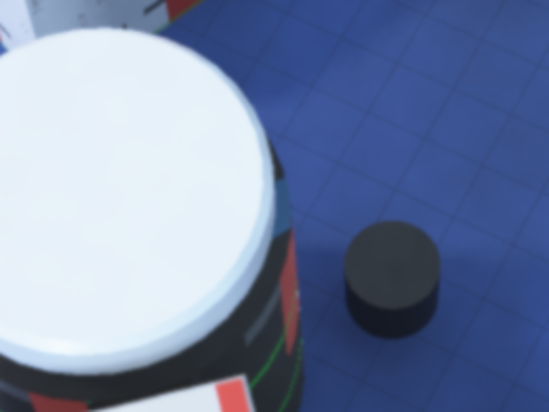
- estimated 3D distance, the point at (266, 366) to the jar at (108, 234) (centimetres): 5.9
- Distance (the point at (499, 83), the point at (95, 244)) (centimetres): 18.1
- viewer distance to the point at (268, 410) (centimetres): 48.6
- d(the point at (299, 259), the point at (268, 410)) (centimetres): 7.2
- the point at (434, 274) or the jar at (108, 234) in front: jar at (108, 234)
